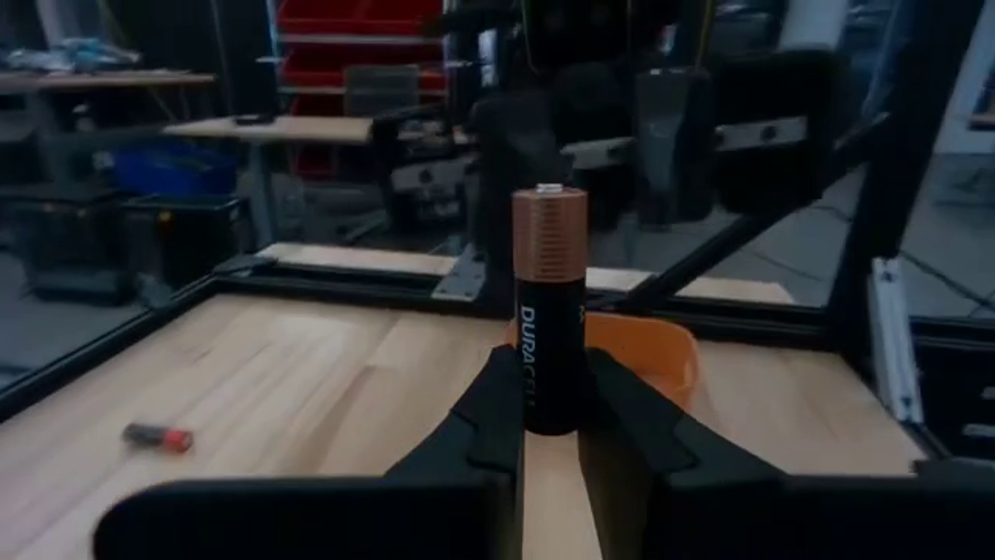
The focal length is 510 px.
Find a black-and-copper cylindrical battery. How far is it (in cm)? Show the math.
Location: (551, 204)
Opposite edges: (517, 310), (584, 310)
Apparent size = 584 - 517 = 67 px
True size ≈ 1.2 cm
Distance from the camera = focal length * true size / apparent size = 510 * 1.2 / 67 = 9.1 cm
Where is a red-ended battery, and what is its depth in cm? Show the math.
Location: (146, 436)
Opposite edges: (123, 432), (192, 443)
Apparent size = sqrt((192 - 123)^2 + (443 - 432)^2) = 70 px
True size ≈ 5.4 cm
Distance from the camera = focal length * true size / apparent size = 510 * 5.4 / 70 = 39.3 cm
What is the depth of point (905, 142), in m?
0.44
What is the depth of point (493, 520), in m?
0.04
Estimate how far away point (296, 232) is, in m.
3.39
